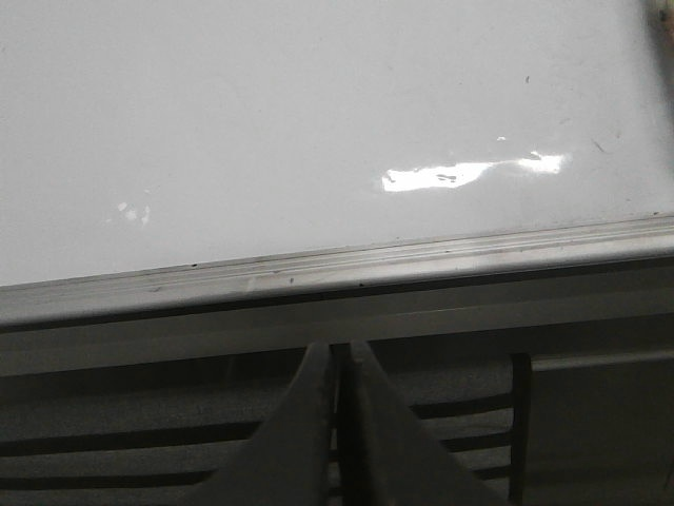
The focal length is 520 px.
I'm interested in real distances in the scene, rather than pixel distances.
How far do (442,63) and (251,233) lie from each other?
0.408 ft

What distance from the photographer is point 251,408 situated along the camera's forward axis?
1.115 feet

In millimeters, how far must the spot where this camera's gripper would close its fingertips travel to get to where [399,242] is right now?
144

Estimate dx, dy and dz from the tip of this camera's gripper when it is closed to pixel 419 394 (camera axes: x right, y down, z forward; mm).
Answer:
(55, 74, 227)

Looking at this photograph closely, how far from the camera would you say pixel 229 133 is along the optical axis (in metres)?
0.259

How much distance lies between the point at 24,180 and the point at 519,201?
0.811 feet

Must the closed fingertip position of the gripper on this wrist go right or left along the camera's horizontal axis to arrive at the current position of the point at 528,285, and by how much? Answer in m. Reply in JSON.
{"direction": "right", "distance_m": 0.093}

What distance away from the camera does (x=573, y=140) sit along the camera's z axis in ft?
0.808

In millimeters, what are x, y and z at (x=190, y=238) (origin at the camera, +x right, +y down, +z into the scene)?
(-74, 3, 262)

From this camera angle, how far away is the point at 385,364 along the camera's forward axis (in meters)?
0.316

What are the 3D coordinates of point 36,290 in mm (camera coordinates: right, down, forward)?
(-152, 30, 265)

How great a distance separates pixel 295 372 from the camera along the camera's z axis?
317 millimetres

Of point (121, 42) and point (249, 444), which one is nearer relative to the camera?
point (249, 444)

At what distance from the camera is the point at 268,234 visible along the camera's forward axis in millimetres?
259

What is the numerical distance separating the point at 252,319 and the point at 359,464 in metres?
0.192

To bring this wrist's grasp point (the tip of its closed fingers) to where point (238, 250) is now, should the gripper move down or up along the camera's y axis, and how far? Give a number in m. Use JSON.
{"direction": "up", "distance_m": 0.024}

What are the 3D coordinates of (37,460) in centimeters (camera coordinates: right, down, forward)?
(-21.4, 16.2, 37.3)

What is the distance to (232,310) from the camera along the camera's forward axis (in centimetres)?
26.0

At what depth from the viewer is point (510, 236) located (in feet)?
0.817

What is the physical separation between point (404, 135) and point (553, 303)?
0.373 feet

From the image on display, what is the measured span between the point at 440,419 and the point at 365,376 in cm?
28.5

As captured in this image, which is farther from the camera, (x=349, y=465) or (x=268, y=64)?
(x=268, y=64)

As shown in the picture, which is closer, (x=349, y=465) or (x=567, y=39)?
(x=349, y=465)

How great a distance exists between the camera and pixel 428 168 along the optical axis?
0.826ft

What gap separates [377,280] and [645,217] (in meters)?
0.128
